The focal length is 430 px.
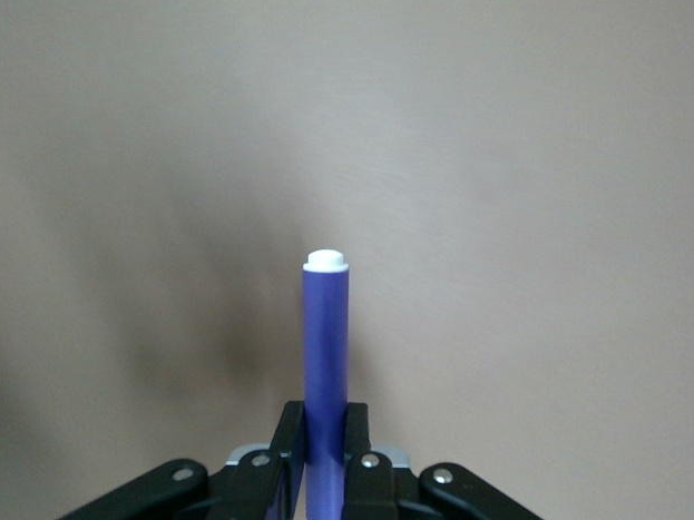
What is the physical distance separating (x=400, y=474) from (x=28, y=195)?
0.675 ft

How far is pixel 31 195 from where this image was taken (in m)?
0.203

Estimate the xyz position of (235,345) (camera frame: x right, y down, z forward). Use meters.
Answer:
(-0.055, 0.043, 0.215)

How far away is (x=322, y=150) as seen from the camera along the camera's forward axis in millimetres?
209

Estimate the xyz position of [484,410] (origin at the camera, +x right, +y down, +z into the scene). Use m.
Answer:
(0.072, 0.079, 0.224)

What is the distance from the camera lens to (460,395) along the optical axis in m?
0.223

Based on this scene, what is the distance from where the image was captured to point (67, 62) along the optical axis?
199mm

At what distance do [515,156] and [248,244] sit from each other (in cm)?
13.8

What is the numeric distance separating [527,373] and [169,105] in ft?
0.730

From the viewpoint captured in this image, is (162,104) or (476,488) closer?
(476,488)

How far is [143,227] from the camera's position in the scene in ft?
0.680

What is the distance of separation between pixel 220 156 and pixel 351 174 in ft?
0.207

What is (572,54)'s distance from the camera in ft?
0.690

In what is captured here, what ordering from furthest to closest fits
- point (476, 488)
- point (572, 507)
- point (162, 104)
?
point (572, 507)
point (162, 104)
point (476, 488)

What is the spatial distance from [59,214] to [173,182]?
0.183 ft

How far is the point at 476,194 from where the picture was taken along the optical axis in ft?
0.703

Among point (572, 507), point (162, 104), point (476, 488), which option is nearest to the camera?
point (476, 488)

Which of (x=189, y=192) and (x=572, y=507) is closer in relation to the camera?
(x=189, y=192)

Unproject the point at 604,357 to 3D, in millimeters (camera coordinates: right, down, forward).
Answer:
(137, 52, 225)

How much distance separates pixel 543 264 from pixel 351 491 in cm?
16.3

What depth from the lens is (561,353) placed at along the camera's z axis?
0.224m

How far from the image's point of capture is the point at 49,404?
0.695ft

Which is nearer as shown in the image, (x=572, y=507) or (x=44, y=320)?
(x=44, y=320)
